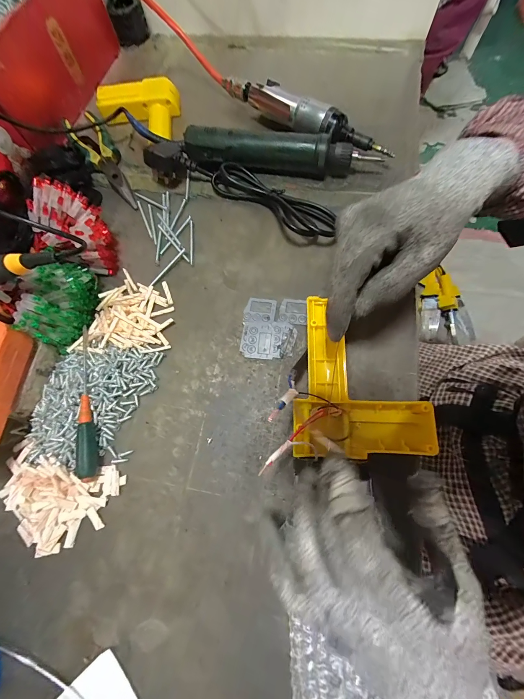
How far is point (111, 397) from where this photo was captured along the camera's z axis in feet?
0.909

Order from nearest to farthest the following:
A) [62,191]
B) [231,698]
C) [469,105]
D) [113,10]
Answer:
[231,698] < [62,191] < [113,10] < [469,105]

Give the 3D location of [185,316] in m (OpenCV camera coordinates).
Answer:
(-0.084, -0.036, 0.307)

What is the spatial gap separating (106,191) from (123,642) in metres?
0.476

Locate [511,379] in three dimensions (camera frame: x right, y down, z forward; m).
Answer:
(0.326, 0.039, 0.365)

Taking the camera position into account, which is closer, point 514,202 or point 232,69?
point 514,202

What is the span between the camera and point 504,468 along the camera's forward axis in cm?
31.8

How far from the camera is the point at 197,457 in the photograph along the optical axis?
0.260m

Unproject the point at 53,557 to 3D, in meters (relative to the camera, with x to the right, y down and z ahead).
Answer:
(-0.175, 0.175, 0.234)

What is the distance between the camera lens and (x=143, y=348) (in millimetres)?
291

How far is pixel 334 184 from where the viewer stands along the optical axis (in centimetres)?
36.1

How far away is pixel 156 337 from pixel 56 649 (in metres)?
0.261

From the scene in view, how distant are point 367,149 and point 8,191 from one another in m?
0.449

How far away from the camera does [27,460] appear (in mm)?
257

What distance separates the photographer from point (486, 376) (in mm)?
380

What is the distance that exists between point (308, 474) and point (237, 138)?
0.389m

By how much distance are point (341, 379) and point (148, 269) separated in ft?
0.827

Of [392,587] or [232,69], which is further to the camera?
[232,69]

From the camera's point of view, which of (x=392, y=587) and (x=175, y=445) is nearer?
(x=392, y=587)

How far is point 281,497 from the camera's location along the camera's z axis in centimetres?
24.2

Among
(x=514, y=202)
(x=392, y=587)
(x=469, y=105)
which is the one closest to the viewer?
(x=392, y=587)

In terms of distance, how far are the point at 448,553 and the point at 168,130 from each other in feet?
1.902

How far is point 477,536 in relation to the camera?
0.312 metres
